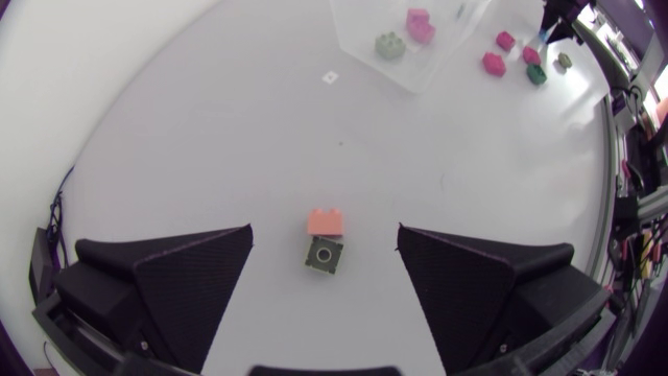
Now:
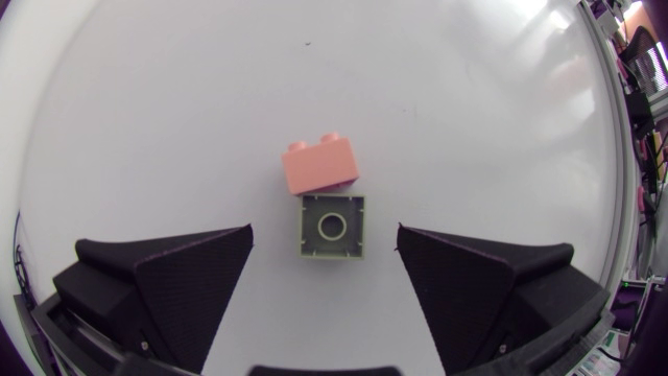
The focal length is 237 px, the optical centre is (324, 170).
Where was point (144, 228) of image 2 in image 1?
[210, 225]
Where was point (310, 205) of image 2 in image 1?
[316, 241]
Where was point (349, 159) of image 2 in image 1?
[339, 224]
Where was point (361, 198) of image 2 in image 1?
[341, 245]
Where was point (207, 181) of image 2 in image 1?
[262, 211]
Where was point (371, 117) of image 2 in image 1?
[365, 201]
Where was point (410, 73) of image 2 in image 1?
[399, 177]
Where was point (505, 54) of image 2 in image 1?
[484, 166]
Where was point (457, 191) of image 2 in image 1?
hidden
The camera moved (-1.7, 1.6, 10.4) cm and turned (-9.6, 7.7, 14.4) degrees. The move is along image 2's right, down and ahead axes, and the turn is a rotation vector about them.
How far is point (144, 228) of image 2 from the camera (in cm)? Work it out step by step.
Match in image 1: (210, 225)
Lens distortion: too large to triangulate
Estimated depth ≈ 13.1 cm
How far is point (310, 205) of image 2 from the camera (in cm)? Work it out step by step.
Match in image 1: (316, 241)
Lens distortion: small
With the camera's turn undone = (316, 241) rotated by (9.6, -7.7, -14.4) degrees = (298, 204)
Parallax in x = 298 - 310 = -12 px
Pixels from centre = 298 - 324 = -26 px
Depth = (focal length · move right - pixels from centre · move ahead) / parallax = (237 · (-1.7) - (-26) · 10.4) / (-12) = (-402.9 - (-270.4)) / (-12) = -132.5 / (-12) = 11.0 cm
